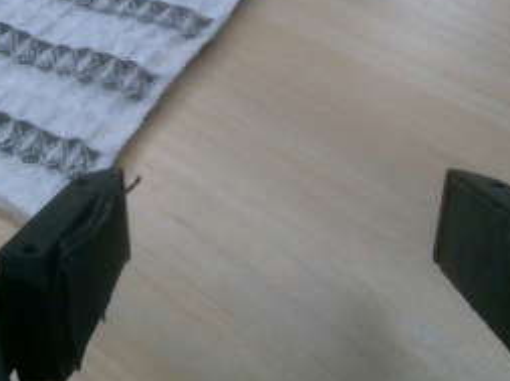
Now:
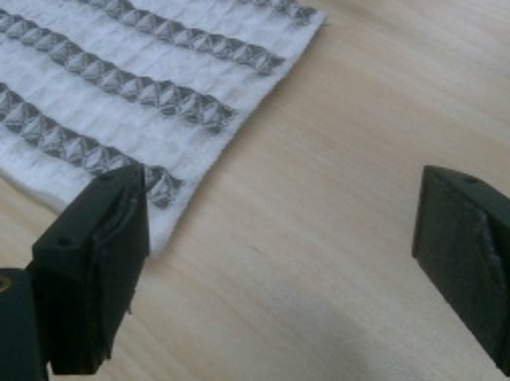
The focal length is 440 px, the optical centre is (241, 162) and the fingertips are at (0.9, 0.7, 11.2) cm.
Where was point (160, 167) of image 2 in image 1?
[76, 138]
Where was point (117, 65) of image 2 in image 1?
[33, 34]
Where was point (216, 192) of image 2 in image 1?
[139, 163]
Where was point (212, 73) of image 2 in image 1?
[134, 38]
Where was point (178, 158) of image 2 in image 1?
[95, 128]
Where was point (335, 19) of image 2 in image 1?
out of view
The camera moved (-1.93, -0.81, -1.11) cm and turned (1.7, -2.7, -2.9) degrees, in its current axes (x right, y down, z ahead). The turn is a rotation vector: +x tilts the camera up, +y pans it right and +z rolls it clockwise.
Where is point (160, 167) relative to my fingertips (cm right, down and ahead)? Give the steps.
Same point in image 1: (76, 138)
Lens distortion: small
Corrected for the turn = (76, 138) rotated by (-1.7, 2.7, 2.9) degrees = (101, 144)
Parallax in x = 101 - 160 = -59 px
Pixels from centre = 101 - 241 = -140 px
Depth = (focal length * move right - pixels from centre * move ahead) / parallax = (440 * (-1.93) - (-140) * (-1.11)) / (-59) = (-849.2 - 155.4) / (-59) = -1004.6 / (-59) = 17.0 cm
Right of the camera = (x - centre x) * depth / focal length = (160 - 241) * 17.0 / 440 = -3.1 cm
Down from the camera = (y - centre y) * depth / focal length = (167 - 162) * 17.0 / 440 = 0.2 cm
Offset = (right, down, depth) - fingertips = (-3.1, 0.2, 17.0) - (0.9, 0.7, 11.2) = (-4.0, -0.5, 5.8) cm
Between the fingers? no
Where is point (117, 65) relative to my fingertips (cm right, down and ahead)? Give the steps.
Same point in image 1: (33, 34)
Lens distortion: small
Corrected for the turn = (33, 34) rotated by (-1.7, 2.7, 2.9) degrees = (66, 41)
Parallax in x = 66 - 117 = -51 px
Pixels from centre = 66 - 241 = -175 px
Depth = (focal length * move right - pixels from centre * move ahead) / parallax = (440 * (-1.93) - (-175) * (-1.11)) / (-51) = (-849.2 - 194.25) / (-51) = -1043.45 / (-51) = 20.5 cm
Right of the camera = (x - centre x) * depth / focal length = (117 - 241) * 20.5 / 440 = -5.8 cm
Down from the camera = (y - centre y) * depth / focal length = (65 - 162) * 20.5 / 440 = -4.5 cm
Offset = (right, down, depth) - fingertips = (-5.8, -4.5, 20.5) - (0.9, 0.7, 11.2) = (-6.7, -5.2, 9.3) cm
Between the fingers? no
